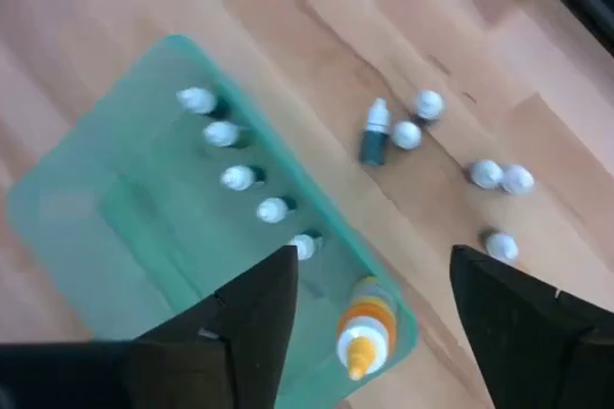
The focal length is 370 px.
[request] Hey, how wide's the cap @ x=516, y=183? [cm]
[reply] Roughly 1.8 centimeters.
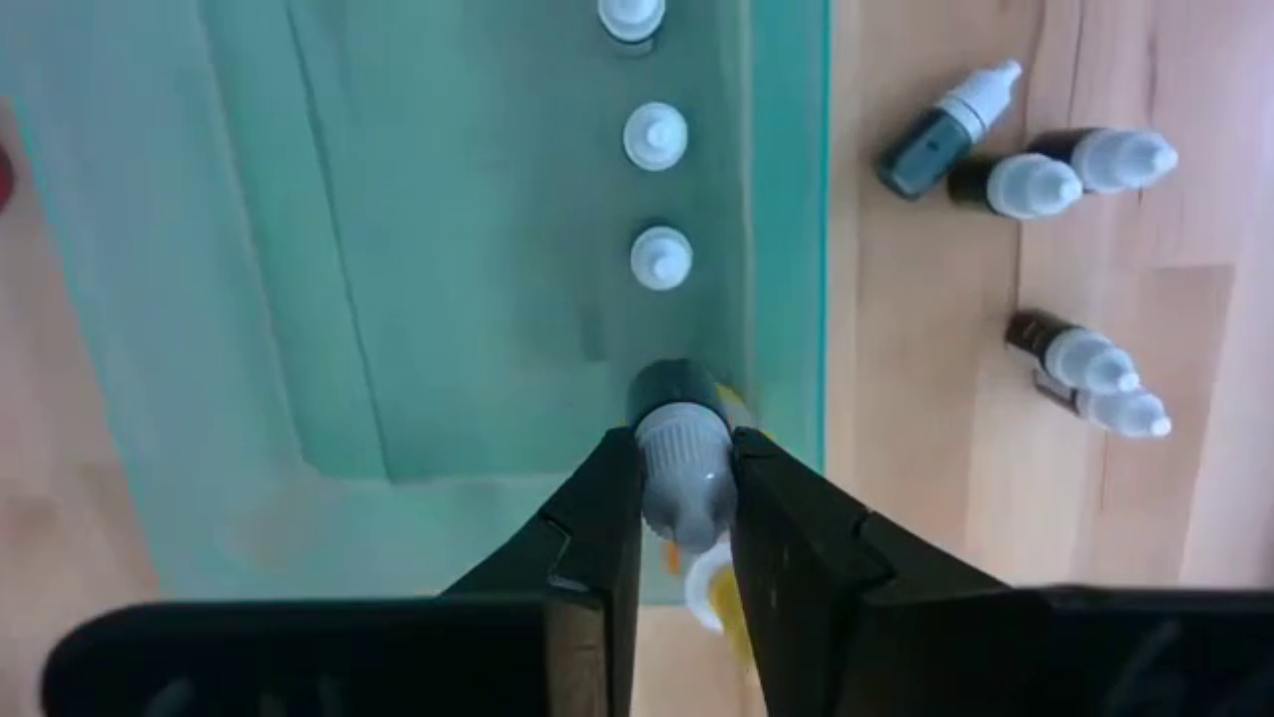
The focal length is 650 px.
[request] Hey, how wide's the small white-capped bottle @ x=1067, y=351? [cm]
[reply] Roughly 1.8 centimeters.
